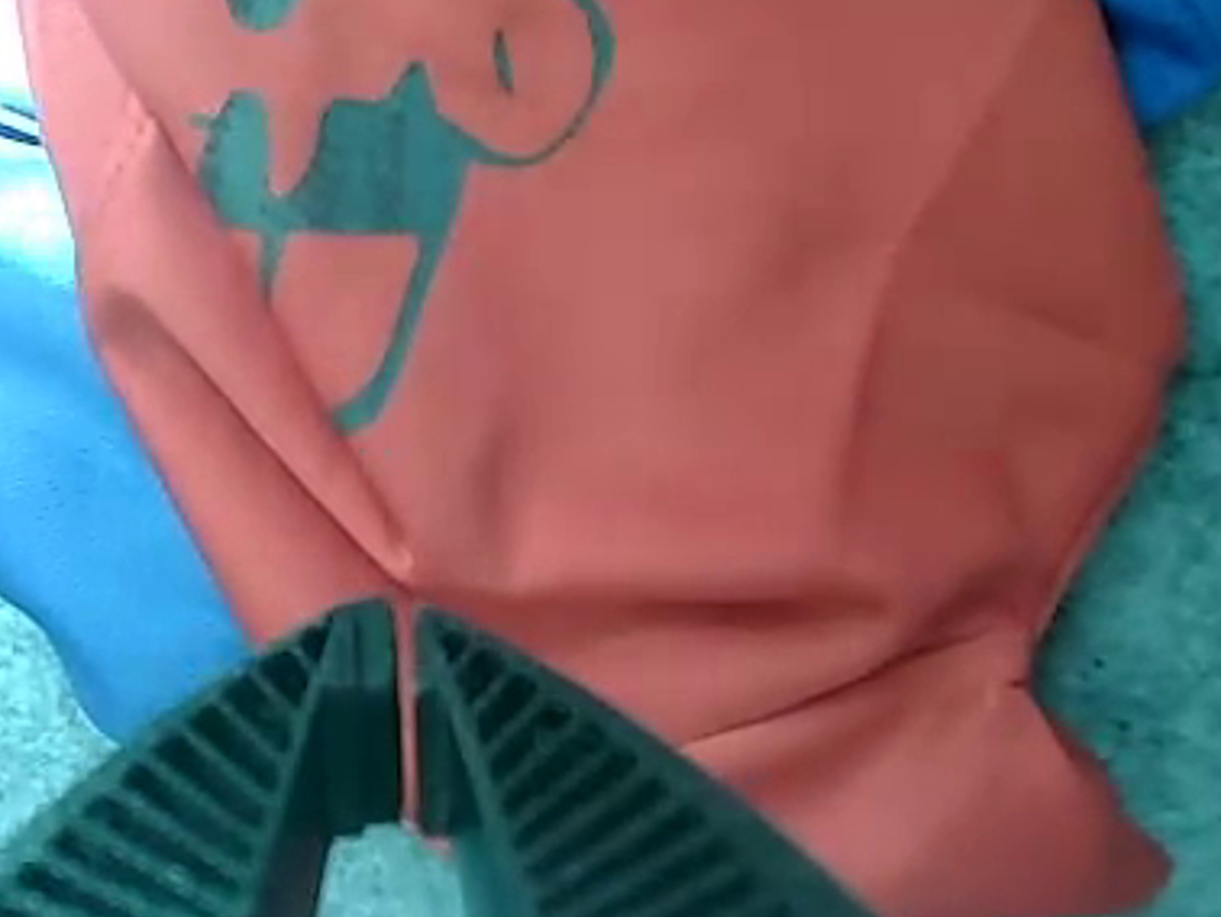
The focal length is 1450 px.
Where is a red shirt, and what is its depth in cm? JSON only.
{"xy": [747, 205], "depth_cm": 19.3}
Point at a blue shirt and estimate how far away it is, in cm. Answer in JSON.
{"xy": [53, 498], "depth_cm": 21.2}
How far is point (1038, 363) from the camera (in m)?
0.19
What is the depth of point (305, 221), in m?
0.19
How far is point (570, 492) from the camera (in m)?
0.19
